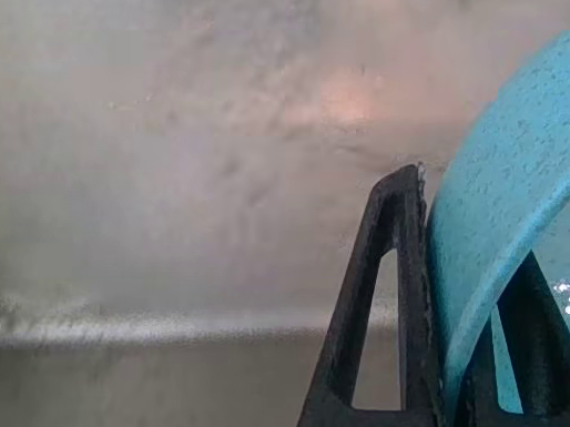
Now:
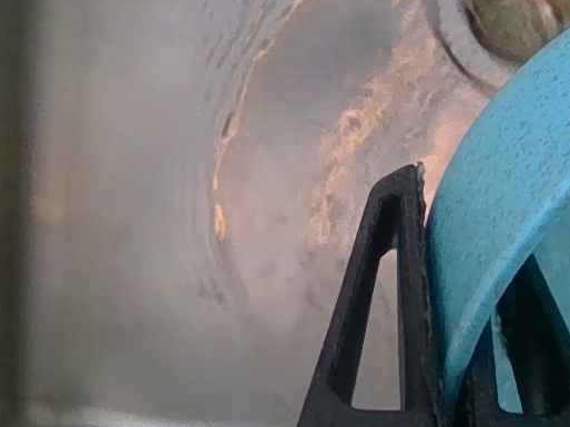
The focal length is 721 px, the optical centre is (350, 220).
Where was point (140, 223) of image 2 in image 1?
[12, 123]
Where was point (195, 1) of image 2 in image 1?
out of view
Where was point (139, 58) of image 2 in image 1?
out of view
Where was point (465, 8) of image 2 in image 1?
out of view
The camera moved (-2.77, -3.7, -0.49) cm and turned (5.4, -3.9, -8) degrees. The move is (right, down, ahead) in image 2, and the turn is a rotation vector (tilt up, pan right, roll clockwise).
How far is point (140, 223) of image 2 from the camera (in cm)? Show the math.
Same point in image 1: (12, 123)
Lens distortion: small
Corrected for the turn = (12, 123) rotated by (-5.4, 3.9, 8) degrees = (85, 152)
Parallax in y = 152 - 223 = -71 px
Pixels from centre = 152 - 220 = -68 px
Depth = (focal length × move down - pixels from centre × move ahead) / parallax = (721 × (-3.7) - (-68) × (-0.49)) / (-71) = (-2667.7 - 33.32) / (-71) = -2701.02 / (-71) = 38.0 cm
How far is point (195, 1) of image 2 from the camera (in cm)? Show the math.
Same point in image 1: out of view, so can't triangulate
Depth by eye ≈ 35.4 cm
